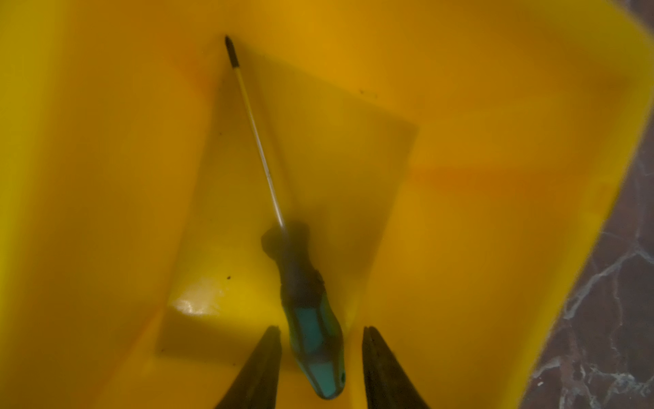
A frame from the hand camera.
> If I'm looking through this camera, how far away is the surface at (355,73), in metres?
~0.095 m
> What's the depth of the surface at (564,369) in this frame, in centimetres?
~18.8 cm
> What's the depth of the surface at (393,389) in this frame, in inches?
~2.5 in
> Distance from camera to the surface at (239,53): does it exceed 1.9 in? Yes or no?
yes
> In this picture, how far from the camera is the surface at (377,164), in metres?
~0.120 m
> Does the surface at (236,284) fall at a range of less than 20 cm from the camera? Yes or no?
yes
